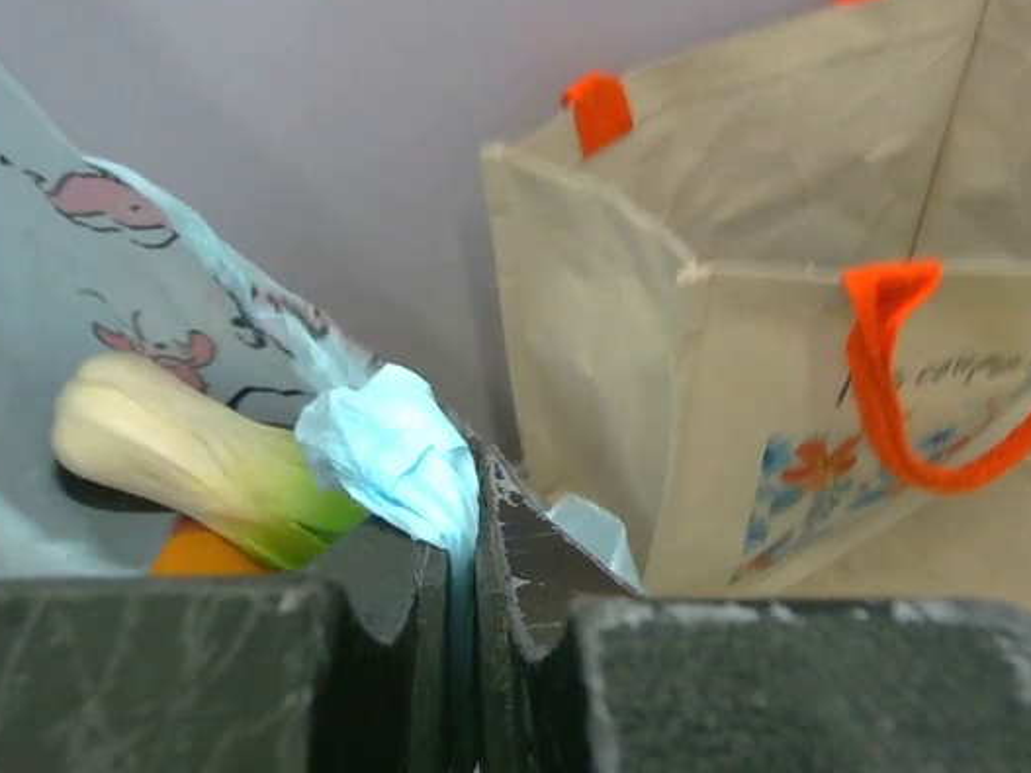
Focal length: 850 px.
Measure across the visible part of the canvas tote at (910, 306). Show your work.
True span ≈ 26.3 cm
Edge pixels: (815, 14), (970, 489)
Span in pixels = √((970 − 815)² + (489 − 14)²) = 500 px
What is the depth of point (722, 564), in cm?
44.2
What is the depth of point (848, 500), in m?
0.435
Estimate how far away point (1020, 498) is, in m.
0.519
